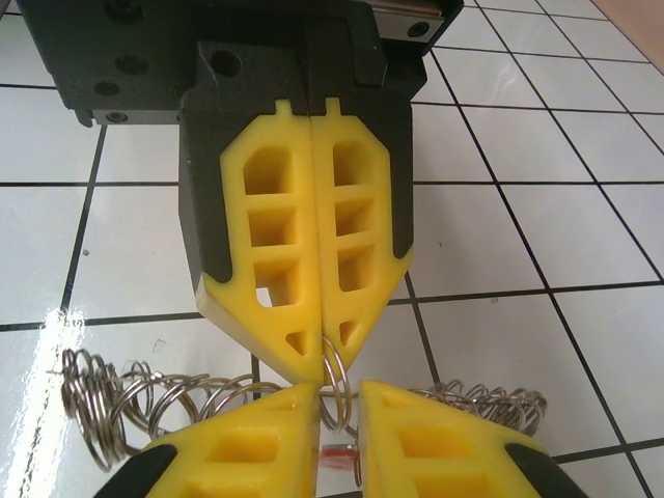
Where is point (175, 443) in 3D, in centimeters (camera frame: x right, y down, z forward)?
(-2.5, 3.1, 6.5)

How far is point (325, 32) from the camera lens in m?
0.089

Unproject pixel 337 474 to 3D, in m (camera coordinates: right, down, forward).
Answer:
(0.003, 0.107, 0.197)

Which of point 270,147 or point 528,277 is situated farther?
point 528,277

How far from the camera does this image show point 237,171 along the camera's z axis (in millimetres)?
82

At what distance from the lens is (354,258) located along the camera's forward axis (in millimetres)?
102

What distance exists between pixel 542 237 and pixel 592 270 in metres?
0.042

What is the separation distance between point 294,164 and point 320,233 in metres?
0.016

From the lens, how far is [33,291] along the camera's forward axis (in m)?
0.223

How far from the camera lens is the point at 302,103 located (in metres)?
0.086

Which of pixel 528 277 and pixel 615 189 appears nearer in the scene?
pixel 528 277

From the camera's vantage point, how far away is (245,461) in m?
0.073

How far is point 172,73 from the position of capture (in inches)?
3.76

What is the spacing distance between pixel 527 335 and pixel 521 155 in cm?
17.8

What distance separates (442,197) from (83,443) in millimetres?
270

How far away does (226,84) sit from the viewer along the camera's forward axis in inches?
3.19

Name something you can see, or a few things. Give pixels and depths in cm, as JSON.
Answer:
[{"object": "keys", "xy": [334, 454], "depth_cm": 20.2}]

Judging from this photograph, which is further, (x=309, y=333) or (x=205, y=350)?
(x=205, y=350)
